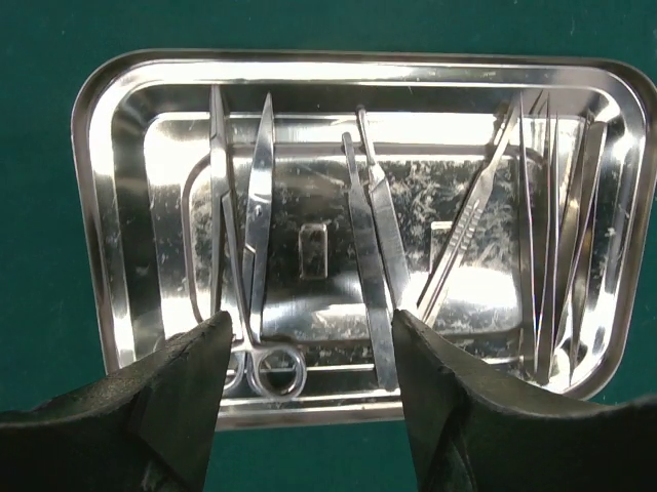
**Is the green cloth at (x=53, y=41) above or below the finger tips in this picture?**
Above.

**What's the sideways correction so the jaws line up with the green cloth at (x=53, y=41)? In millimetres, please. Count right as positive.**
-103

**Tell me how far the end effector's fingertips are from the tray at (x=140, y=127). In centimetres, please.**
10.6

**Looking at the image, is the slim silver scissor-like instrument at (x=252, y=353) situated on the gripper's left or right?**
left

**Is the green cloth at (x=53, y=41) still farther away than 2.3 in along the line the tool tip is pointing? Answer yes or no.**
Yes.

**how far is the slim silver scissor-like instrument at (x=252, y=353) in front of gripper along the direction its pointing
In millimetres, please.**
10

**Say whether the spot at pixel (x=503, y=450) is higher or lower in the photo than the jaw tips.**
Lower.

